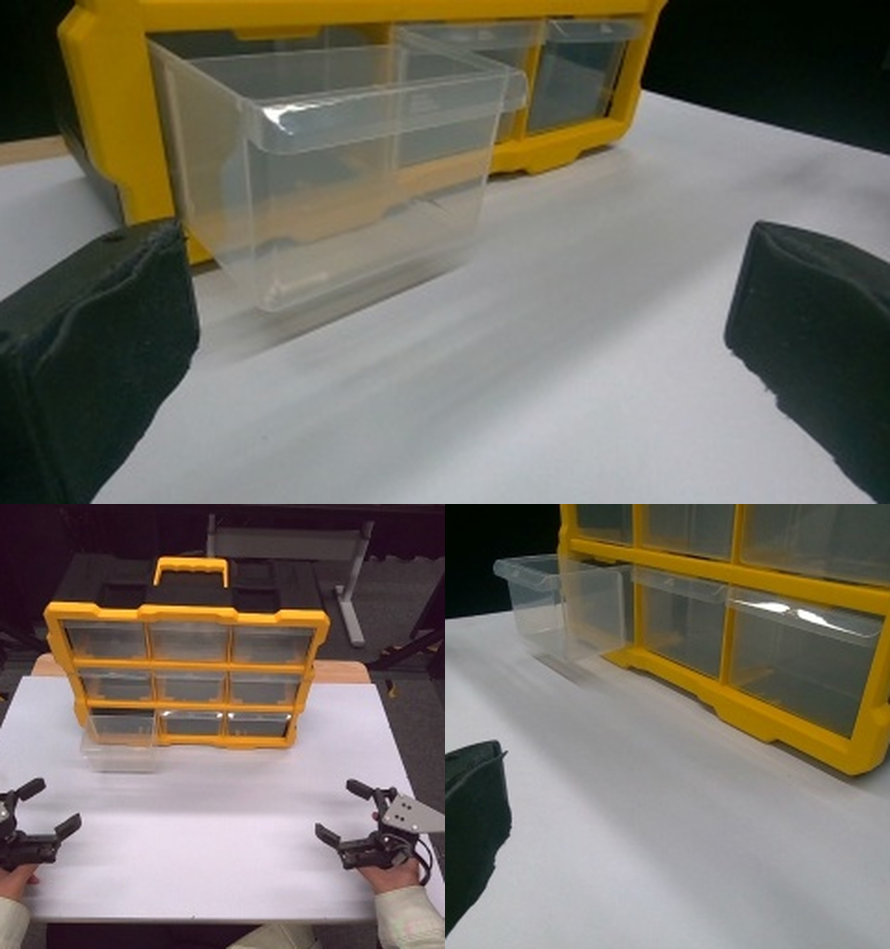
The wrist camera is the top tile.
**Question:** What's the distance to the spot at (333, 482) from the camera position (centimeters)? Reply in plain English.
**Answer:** Along the camera's viewing axis, the spot at (333, 482) is 16.6 centimeters out.

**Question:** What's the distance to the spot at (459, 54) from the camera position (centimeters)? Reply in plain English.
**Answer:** Along the camera's viewing axis, the spot at (459, 54) is 24.6 centimeters out.

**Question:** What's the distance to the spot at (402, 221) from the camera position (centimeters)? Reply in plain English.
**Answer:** Along the camera's viewing axis, the spot at (402, 221) is 22.7 centimeters out.

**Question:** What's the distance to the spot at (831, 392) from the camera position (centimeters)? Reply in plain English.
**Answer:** Along the camera's viewing axis, the spot at (831, 392) is 7.3 centimeters out.

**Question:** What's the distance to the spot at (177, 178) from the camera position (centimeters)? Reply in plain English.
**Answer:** Along the camera's viewing axis, the spot at (177, 178) is 22.0 centimeters out.

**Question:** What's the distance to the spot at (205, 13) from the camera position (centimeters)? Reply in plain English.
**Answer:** Along the camera's viewing axis, the spot at (205, 13) is 20.7 centimeters out.

